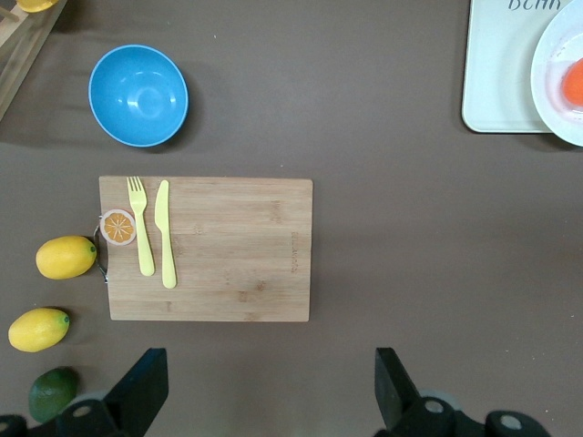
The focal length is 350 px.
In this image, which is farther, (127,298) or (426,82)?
(127,298)

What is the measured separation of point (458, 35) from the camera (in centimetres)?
53.0

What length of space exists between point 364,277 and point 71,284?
48.9cm

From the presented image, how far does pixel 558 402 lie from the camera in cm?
64.0

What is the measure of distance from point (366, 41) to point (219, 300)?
468 mm

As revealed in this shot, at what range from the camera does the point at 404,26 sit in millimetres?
526

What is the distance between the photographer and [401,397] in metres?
0.114

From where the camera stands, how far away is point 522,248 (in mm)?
590

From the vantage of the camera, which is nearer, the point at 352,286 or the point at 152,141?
the point at 152,141

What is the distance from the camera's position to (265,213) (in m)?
0.557

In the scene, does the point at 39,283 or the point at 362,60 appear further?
the point at 39,283

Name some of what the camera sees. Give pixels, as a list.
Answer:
- orange (575,84)

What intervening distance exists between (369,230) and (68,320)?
1.679ft

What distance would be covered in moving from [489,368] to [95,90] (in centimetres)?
78.0

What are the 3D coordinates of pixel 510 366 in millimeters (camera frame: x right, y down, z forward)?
(387, 258, 626)

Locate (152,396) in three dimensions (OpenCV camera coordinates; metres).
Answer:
(-0.055, 0.067, 0.135)

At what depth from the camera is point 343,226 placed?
576mm

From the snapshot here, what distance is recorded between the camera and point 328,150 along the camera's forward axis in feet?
1.820
